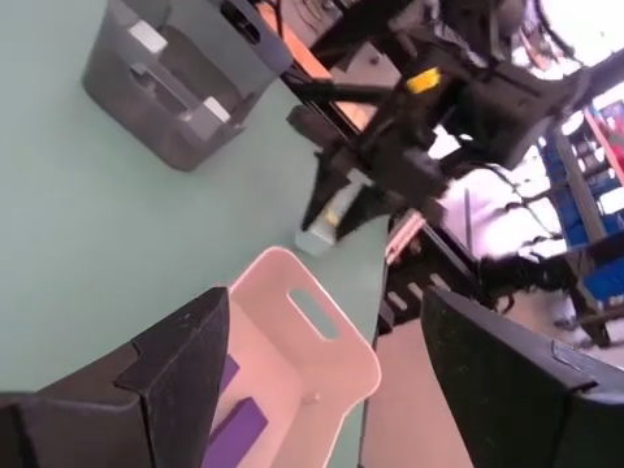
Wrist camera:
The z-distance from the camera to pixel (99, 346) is 26 cm.
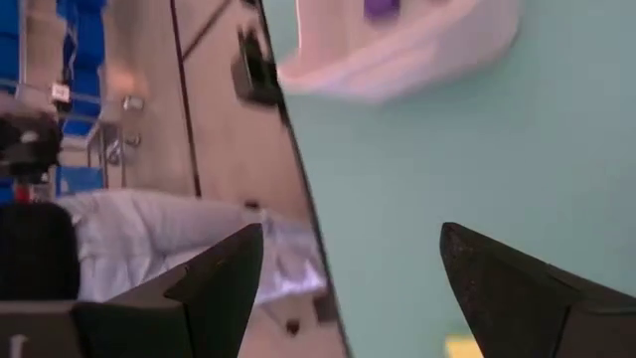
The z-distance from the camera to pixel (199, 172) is 202 cm.
